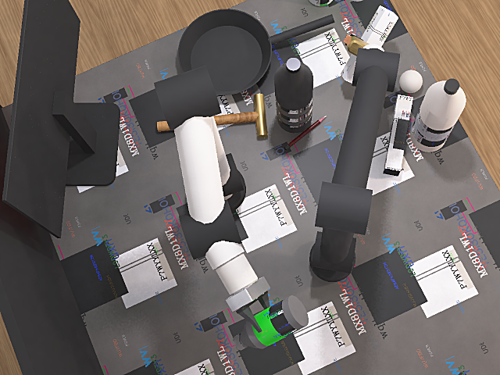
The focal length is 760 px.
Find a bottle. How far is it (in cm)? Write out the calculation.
Location: (437, 115)
Edges: (421, 106), (454, 123)
Size in pixels = sqrt((454 - 421)^2 + (123 - 106)^2) = 37 px
Actual size: about 8.2 cm
Distance = focal length * actual size / size in pixels = 760 * 8.2 / 37 = 168.4 cm
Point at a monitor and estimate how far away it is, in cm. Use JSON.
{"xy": [54, 120], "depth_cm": 168.3}
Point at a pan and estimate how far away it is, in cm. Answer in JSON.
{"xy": [233, 48], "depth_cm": 198.3}
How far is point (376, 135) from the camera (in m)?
1.474
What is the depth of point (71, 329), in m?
1.674
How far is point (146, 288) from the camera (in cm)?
183.1
